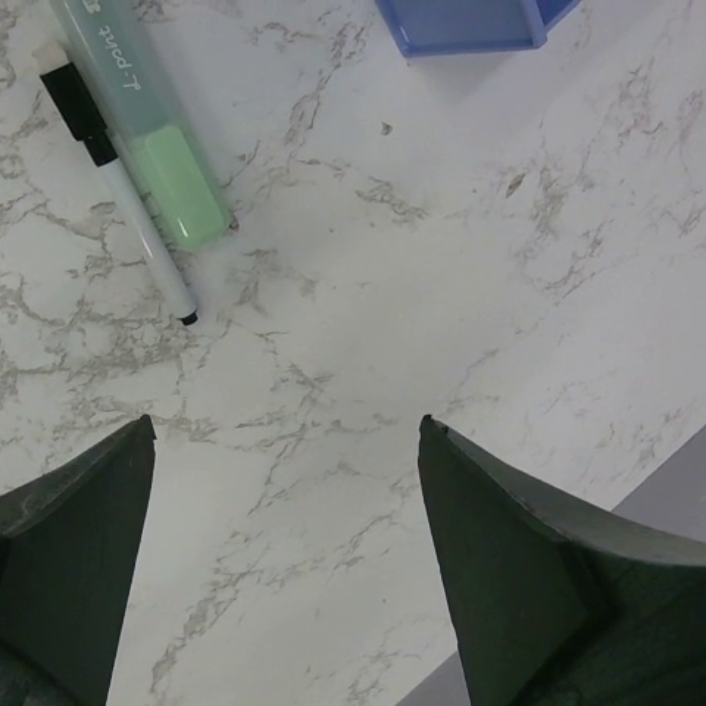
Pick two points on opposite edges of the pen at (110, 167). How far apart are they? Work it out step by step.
Physical size: about 11.2 cm
Endpoints: (42, 45), (197, 320)
Size in the image = sqrt((197 - 42)^2 + (320 - 45)^2) = 316 px
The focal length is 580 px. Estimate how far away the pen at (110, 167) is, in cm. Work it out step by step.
Depth = focal length * physical size / size in the image = 580 * 11.2 / 316 = 20.6 cm
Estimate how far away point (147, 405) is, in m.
0.255
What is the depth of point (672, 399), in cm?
40.7
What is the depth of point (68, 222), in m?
0.216
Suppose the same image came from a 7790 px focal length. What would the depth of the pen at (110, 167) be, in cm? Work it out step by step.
Depth = focal length * physical size / size in the image = 7790 * 11.2 / 316 = 276.1 cm
